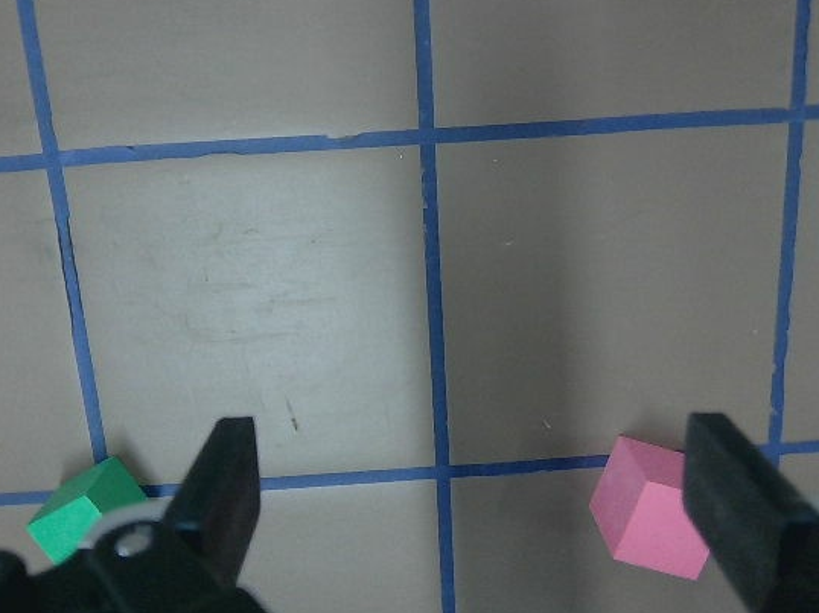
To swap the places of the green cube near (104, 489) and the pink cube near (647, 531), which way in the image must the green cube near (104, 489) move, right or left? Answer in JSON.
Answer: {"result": "right"}
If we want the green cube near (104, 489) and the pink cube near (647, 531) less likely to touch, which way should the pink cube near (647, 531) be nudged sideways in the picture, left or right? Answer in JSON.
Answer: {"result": "right"}
